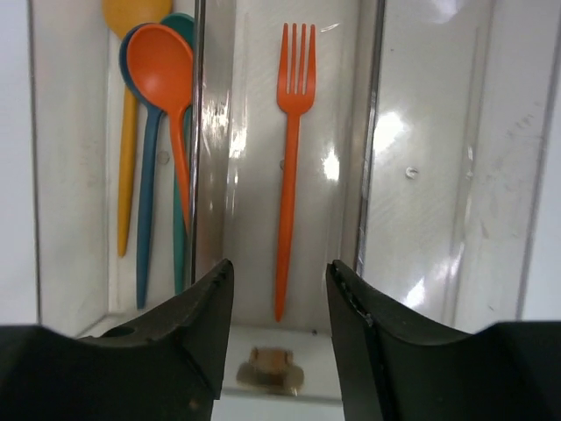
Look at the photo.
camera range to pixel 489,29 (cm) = 20.3
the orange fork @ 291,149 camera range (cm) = 21.0
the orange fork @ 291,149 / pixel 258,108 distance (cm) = 3.4
